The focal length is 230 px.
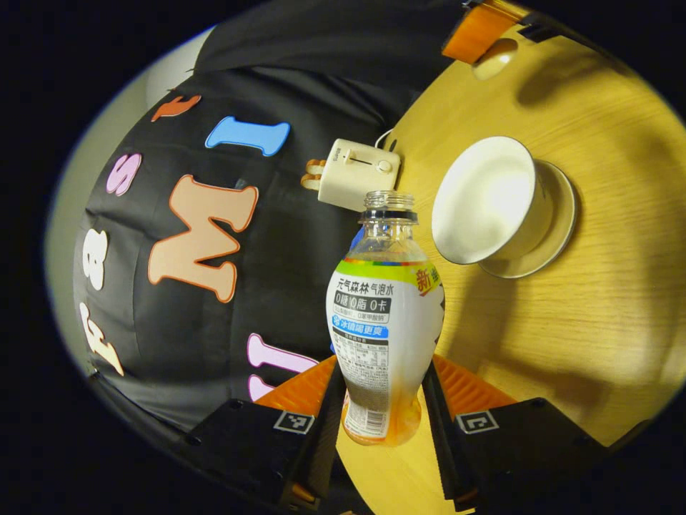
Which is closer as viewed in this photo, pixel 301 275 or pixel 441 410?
pixel 441 410

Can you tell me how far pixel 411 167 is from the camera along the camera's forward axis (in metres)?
0.389

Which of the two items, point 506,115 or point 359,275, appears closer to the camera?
point 359,275

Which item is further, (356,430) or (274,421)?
(356,430)

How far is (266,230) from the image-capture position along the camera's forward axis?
1.969 ft

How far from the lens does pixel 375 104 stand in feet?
2.293

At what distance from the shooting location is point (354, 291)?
0.289ft

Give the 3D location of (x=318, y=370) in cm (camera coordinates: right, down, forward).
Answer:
(-1.6, 7.2, 11.4)

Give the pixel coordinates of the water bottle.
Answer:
[384, 322]

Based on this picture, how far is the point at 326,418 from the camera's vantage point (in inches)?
2.90

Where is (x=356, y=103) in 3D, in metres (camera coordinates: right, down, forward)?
(0.017, -0.662, 0.681)

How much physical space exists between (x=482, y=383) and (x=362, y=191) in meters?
0.420

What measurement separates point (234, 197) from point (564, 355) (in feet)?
2.349

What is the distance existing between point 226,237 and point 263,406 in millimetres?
577

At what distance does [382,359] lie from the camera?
0.086 metres

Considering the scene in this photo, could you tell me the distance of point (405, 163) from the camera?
1.391 ft

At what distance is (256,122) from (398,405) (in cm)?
88.1

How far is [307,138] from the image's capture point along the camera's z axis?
0.637 meters
